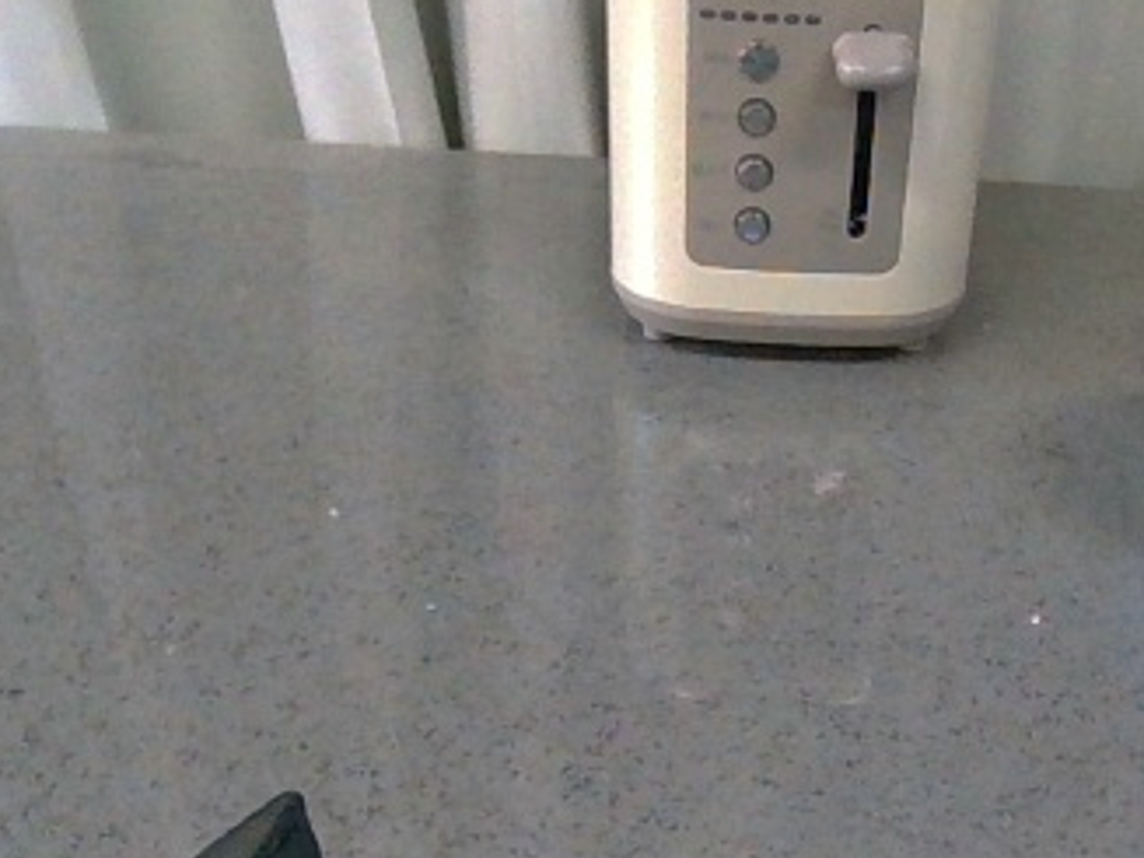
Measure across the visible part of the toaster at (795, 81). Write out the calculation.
Physical size ≈ 14.2 cm
Opposite edges: (610, 74), (988, 90)
Size in pixels = √((988 − 610)² + (90 − 74)²) = 378 px
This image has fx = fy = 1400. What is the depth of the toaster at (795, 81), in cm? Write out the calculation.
Depth = focal length × physical size ÷ size in pixels = 1400 × 14.2 ÷ 378 = 52.6 cm
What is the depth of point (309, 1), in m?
0.759
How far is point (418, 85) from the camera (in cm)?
78.9
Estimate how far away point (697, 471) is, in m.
0.503
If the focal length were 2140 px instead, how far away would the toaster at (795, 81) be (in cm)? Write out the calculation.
Depth = focal length × physical size ÷ size in pixels = 2140 × 14.2 ÷ 378 = 80.4 cm
